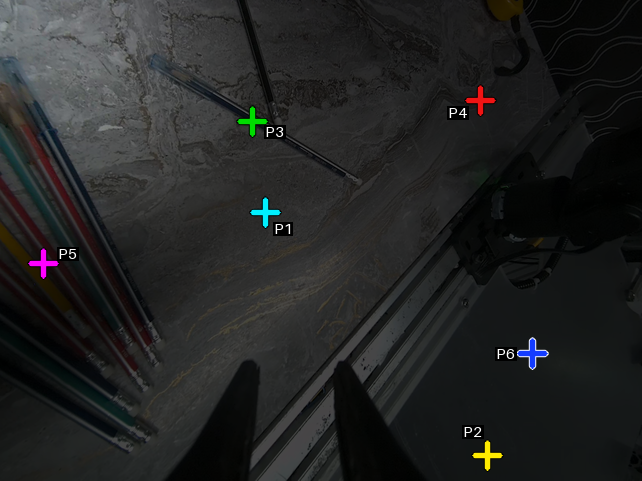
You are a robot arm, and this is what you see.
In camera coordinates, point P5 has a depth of 15.3 centimetres.
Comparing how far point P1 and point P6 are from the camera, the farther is point P6.
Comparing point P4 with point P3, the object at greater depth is point P4.
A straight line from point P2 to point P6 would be 13.4 centimetres long.
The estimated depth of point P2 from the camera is 33.0 centimetres.
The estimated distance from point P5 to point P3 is 17.1 centimetres.
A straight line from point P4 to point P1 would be 33.1 centimetres long.
